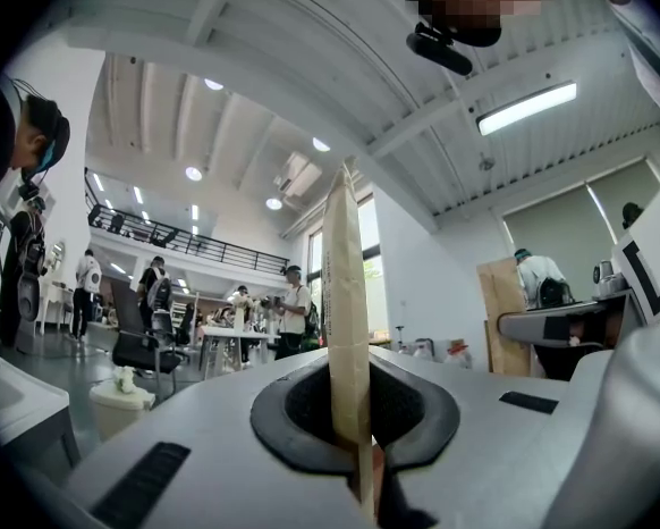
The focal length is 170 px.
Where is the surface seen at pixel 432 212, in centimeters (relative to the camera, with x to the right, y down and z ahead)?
(176.4, -89.9, 259.7)

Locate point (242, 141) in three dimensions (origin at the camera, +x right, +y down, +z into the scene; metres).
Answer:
(-2.750, -3.740, 4.309)

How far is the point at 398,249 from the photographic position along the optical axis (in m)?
3.231

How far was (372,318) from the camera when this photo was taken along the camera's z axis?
373.2 centimetres

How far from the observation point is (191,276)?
5560 millimetres

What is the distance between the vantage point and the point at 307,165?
14.272ft

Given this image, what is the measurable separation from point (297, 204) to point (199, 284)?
17.436 feet

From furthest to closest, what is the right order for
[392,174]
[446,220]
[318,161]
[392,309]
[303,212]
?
[303,212], [318,161], [392,309], [446,220], [392,174]

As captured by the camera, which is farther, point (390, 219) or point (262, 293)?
point (262, 293)

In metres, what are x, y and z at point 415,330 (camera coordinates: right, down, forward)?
(1.464, 1.159, 2.646)

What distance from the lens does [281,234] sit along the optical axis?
683.8 cm

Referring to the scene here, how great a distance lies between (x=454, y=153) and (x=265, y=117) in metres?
4.750

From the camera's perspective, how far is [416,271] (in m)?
2.850

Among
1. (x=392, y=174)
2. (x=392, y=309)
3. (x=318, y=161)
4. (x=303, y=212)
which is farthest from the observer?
(x=303, y=212)

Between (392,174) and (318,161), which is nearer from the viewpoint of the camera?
(392,174)

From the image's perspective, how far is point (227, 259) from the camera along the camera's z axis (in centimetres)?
553.2

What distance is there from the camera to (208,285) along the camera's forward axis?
6448mm

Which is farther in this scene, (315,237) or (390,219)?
(315,237)

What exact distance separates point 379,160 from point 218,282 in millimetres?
6764

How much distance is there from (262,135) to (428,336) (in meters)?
6.418

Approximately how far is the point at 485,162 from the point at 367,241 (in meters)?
3.216

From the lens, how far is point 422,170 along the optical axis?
1.820 m

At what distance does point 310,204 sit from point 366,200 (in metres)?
2.324
